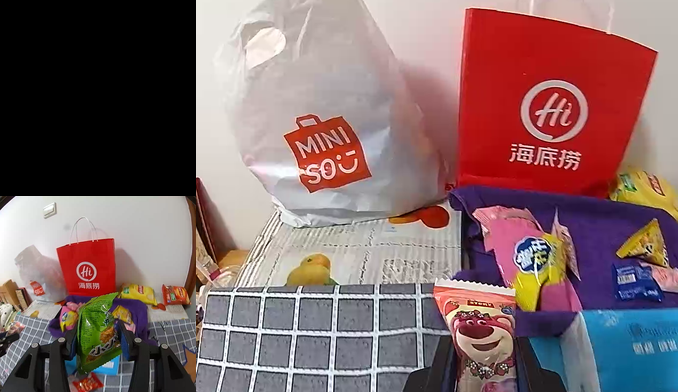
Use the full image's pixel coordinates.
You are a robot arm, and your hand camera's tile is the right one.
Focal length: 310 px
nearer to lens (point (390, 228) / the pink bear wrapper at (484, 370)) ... pink bear wrapper at (484, 370)
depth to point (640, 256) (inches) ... 13
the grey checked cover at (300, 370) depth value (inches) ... 9
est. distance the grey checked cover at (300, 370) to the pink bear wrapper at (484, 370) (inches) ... 9
